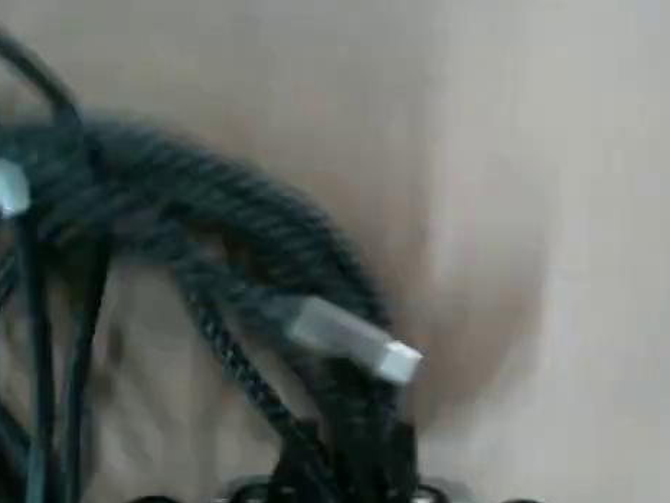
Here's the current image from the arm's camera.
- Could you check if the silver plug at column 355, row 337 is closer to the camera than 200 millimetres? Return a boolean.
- True
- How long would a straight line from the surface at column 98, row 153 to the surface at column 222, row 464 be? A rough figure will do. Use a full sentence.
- The distance separating the surface at column 98, row 153 and the surface at column 222, row 464 is roughly 88 millimetres.
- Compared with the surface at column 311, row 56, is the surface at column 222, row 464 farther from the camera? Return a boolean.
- True
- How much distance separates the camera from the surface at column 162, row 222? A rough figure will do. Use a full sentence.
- The estimated depth of the surface at column 162, row 222 from the camera is 122 millimetres.
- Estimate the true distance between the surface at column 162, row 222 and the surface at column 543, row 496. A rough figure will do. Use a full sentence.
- Going straight from the surface at column 162, row 222 to the surface at column 543, row 496 covers 123 millimetres.
